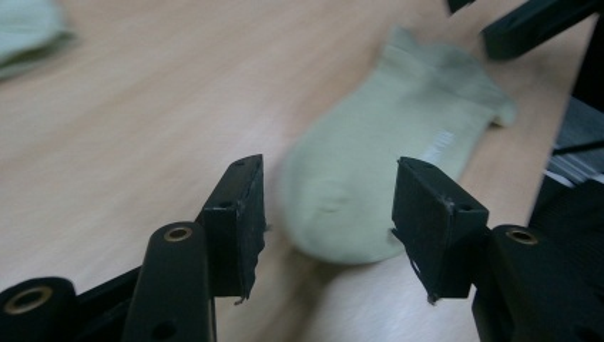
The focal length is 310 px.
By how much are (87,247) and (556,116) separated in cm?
28.5

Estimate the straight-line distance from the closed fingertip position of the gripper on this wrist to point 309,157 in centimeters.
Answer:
5.0

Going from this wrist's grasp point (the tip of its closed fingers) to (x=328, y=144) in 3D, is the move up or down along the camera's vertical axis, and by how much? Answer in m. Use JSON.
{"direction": "up", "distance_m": 0.022}

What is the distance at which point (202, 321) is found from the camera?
0.047 m

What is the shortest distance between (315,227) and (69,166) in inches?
4.54

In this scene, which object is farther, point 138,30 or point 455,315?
point 138,30

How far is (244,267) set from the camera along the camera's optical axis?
7.6cm

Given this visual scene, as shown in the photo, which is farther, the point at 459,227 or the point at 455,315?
the point at 455,315

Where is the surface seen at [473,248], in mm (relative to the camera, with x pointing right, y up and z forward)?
(40, -18, 72)

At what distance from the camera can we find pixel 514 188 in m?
0.172

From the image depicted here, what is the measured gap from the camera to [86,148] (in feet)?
0.474

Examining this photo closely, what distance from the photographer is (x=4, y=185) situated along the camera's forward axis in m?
0.130

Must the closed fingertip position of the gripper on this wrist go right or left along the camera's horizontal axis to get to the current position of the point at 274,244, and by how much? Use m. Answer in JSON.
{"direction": "left", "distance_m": 0.022}

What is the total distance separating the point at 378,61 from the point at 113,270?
0.190m

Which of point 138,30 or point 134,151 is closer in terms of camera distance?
point 134,151

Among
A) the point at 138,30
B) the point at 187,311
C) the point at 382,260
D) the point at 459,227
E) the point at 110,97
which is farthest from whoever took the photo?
the point at 138,30

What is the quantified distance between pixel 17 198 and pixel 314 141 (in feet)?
0.439

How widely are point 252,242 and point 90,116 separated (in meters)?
0.126

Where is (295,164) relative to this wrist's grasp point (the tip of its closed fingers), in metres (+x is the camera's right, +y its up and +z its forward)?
(-0.013, 0.011, 0.044)

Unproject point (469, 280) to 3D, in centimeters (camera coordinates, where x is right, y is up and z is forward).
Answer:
(4.1, -2.6, 7.5)

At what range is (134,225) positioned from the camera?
0.425ft

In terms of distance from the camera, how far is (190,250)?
0.064 meters

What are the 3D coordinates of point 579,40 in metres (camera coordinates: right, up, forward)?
(0.248, 0.117, 0.275)

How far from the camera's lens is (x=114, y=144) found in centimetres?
14.8

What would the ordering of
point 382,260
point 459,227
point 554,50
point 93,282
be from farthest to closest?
point 554,50
point 382,260
point 93,282
point 459,227

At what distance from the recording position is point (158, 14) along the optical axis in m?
0.204

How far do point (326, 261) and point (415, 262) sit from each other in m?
0.052
